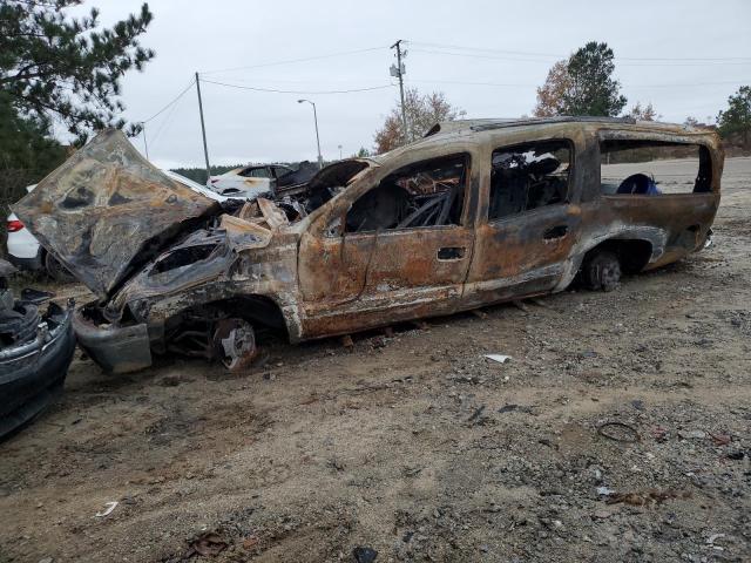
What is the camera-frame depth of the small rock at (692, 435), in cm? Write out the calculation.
Edge pixels: (679, 434), (706, 434)
True size across the line of sight ≈ 14.1 cm
Size in the image = 706 − 679 = 27 px
Focal length ≈ 530 px
Distance = focal length × true size / size in the image = 530 × 14.1 / 27 = 276.8 cm
